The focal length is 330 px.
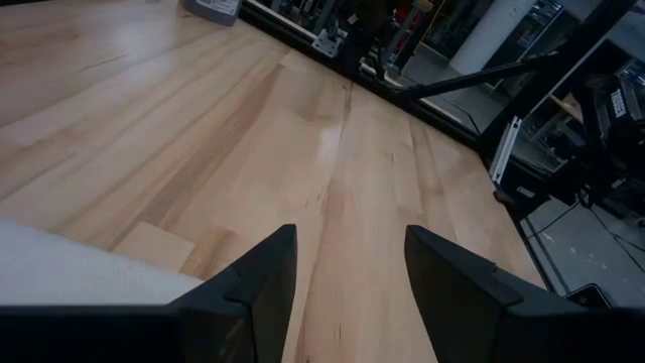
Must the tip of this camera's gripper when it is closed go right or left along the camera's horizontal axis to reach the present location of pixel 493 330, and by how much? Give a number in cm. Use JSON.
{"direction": "right", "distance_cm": 2.2}

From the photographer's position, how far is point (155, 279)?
0.172 meters

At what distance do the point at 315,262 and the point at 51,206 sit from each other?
0.626ft

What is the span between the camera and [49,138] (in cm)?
24.4

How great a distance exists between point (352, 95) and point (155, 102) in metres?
0.380

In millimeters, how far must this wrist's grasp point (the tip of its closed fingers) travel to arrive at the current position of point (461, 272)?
43

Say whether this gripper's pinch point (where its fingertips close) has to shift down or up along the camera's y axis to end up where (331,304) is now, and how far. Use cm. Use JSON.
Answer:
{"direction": "down", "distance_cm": 7.5}

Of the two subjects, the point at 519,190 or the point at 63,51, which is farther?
the point at 519,190

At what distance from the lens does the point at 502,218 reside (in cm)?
54.4

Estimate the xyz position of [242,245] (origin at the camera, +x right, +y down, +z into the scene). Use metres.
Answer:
(-0.065, 0.048, 0.256)

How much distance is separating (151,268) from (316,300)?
4.89 inches

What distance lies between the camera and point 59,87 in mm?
287

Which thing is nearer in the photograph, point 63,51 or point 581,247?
point 63,51

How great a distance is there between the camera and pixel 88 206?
0.722ft

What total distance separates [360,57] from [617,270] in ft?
12.238

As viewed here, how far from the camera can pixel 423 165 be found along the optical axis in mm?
541

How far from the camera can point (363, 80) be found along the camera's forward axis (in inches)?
27.19

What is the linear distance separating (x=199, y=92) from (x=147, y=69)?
0.060 m

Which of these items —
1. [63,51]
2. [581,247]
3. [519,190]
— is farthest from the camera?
[581,247]

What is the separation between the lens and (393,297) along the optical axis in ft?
0.959

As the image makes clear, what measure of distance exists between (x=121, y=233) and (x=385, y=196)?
11.48 inches

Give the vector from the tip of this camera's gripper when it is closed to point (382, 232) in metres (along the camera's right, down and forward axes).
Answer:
(0.052, 0.033, 0.246)

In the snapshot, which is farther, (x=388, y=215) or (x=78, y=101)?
(x=388, y=215)

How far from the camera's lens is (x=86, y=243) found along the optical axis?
0.202 meters

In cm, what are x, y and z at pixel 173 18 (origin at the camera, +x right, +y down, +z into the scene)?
(-23.4, -25.6, 49.9)

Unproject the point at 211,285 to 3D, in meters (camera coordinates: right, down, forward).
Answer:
(-0.023, 0.020, 0.064)

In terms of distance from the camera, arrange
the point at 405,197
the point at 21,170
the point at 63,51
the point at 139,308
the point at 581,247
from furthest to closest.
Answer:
the point at 581,247
the point at 405,197
the point at 63,51
the point at 21,170
the point at 139,308
